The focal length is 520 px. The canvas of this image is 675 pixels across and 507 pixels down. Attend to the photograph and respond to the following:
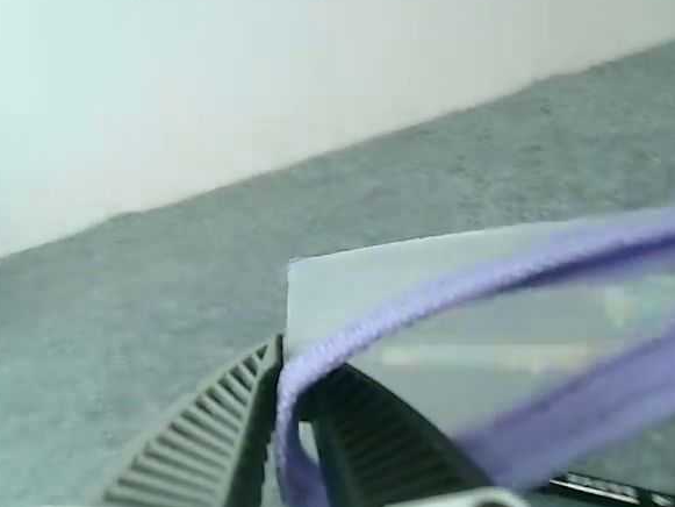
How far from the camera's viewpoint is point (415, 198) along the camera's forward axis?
39.8 cm

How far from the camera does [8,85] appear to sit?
15.12 inches

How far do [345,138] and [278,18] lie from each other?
11.7cm

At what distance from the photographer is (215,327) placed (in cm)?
33.2

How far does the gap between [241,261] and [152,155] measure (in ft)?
0.450

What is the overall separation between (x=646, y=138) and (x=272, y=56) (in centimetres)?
29.1

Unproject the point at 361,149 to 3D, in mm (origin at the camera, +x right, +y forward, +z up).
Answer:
(22, 472, 93)

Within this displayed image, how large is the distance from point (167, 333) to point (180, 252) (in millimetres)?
84

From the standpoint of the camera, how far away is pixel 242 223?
41.7 cm

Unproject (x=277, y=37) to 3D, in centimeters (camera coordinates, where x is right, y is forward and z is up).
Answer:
(-4.8, 41.6, 17.0)

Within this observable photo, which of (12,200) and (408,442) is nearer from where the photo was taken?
(408,442)

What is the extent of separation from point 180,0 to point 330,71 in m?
0.127

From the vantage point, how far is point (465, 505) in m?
0.074

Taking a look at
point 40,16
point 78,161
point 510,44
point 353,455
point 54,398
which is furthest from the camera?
point 510,44

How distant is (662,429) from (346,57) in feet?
1.131

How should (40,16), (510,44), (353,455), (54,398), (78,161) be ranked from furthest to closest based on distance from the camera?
1. (510,44)
2. (78,161)
3. (40,16)
4. (54,398)
5. (353,455)

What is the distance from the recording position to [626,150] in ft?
1.277

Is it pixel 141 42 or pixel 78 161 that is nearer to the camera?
pixel 141 42

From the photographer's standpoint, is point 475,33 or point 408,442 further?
point 475,33

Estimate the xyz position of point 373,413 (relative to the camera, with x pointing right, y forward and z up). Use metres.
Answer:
(0.007, 0.100, -0.031)

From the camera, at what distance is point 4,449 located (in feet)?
0.953

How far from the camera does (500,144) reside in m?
0.431

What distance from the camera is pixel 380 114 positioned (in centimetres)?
47.4
